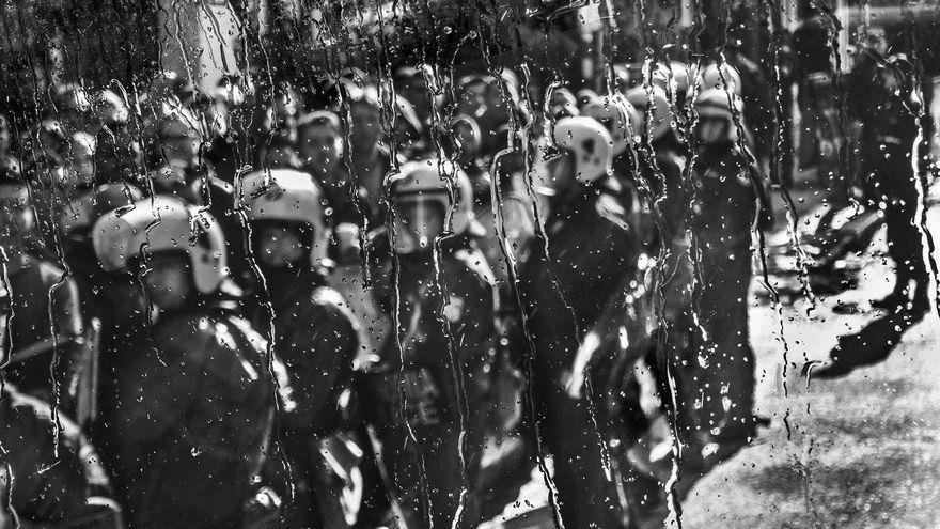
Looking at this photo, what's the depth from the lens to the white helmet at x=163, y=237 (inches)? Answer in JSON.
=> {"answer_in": 114.9}
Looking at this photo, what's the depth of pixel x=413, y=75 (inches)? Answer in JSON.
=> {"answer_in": 110.8}
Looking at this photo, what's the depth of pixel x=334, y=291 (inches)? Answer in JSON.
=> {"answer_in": 112.6}
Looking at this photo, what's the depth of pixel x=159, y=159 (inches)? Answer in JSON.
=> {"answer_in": 114.6}
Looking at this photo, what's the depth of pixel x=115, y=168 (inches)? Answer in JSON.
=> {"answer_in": 115.4}
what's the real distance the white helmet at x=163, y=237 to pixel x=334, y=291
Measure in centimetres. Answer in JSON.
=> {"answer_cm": 47.7}
